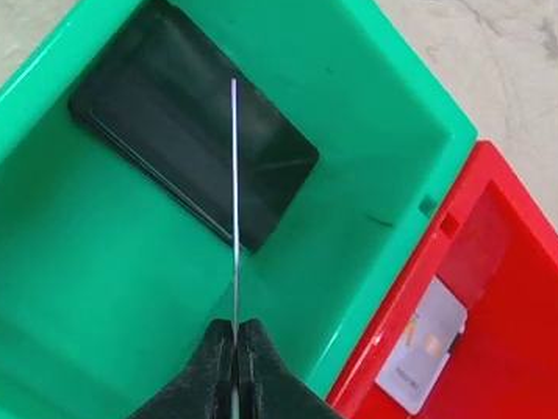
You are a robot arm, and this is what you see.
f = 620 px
spatial distance the black slab at (191,118) to the point at (132,380) ... 10.2 centimetres.
the point at (382,36) depth value ... 19.5 centimetres.
pale card in view ... Yes.
